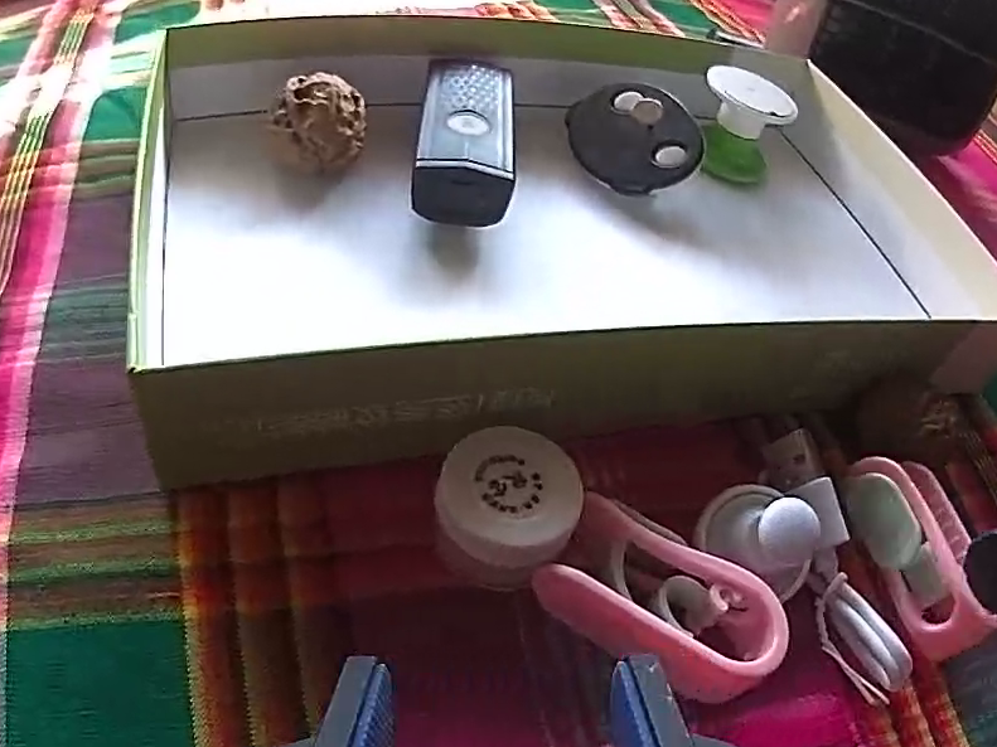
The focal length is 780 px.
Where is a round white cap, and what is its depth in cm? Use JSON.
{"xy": [508, 491], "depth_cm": 14.2}
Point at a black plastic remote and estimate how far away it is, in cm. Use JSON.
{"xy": [466, 173], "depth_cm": 19.0}
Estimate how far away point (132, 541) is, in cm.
14.2
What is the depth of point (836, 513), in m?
0.157
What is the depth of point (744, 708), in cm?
14.6
